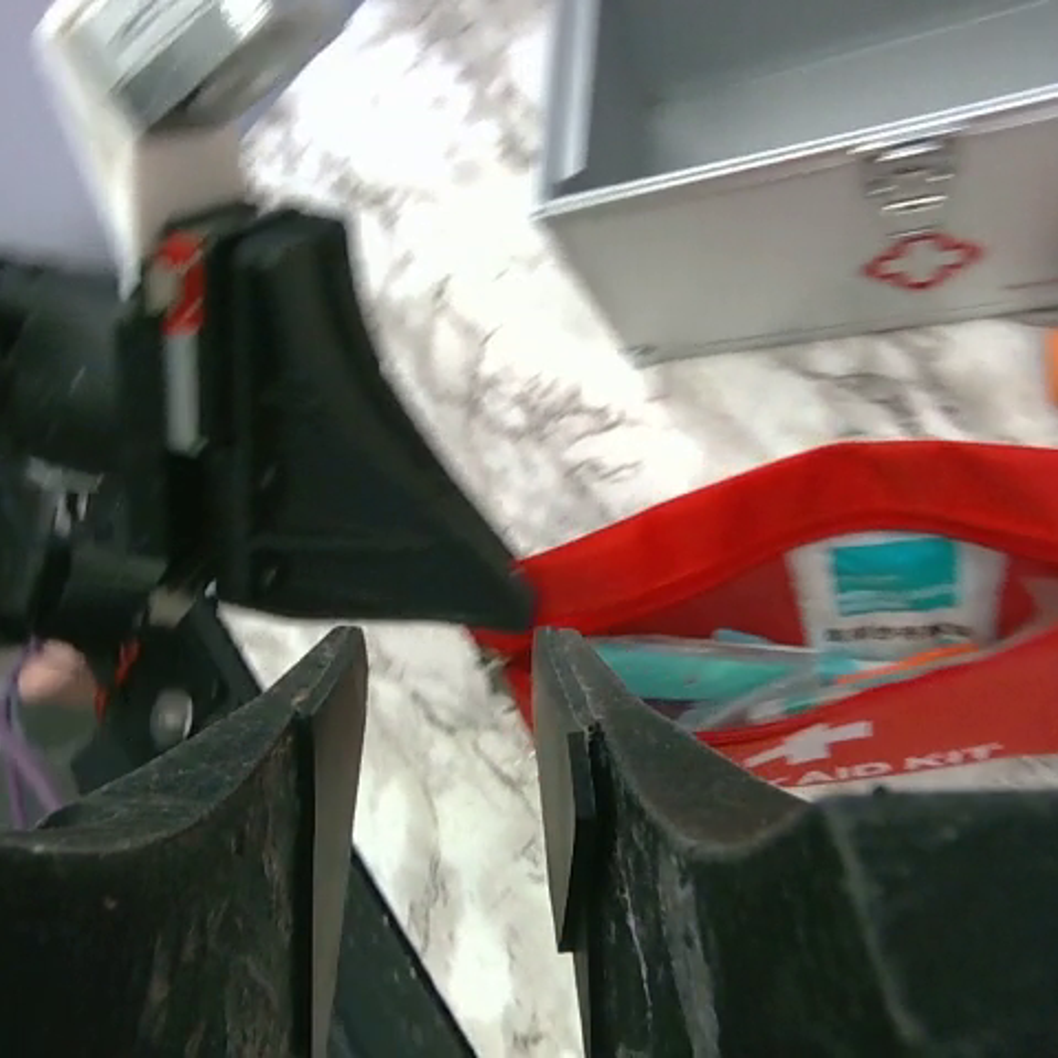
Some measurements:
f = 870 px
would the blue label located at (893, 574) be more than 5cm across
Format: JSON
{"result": false}
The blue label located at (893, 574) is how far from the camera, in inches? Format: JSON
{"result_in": 9.1}
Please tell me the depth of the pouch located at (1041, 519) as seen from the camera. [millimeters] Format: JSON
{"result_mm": 212}
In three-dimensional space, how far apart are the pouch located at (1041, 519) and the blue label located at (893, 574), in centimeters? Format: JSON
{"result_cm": 3.7}
